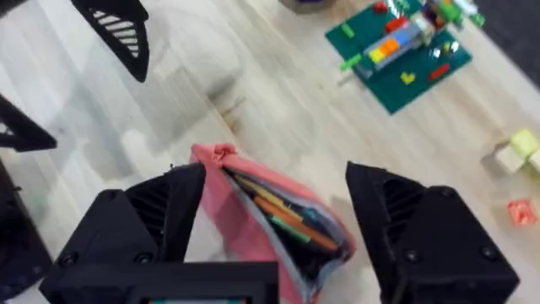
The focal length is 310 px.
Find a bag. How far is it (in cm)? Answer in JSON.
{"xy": [308, 231], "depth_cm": 36.3}
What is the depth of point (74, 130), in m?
0.44
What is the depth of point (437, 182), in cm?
42.1
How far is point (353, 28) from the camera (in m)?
0.47
